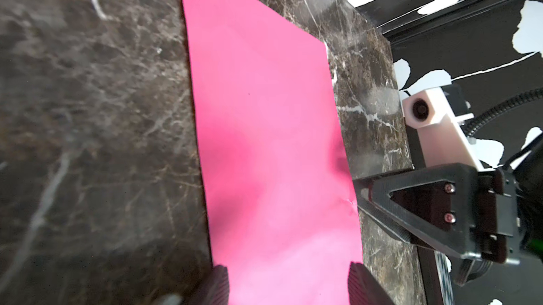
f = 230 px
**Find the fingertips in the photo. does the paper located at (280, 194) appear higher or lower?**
Higher.

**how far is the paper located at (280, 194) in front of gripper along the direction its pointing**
1.8 in.

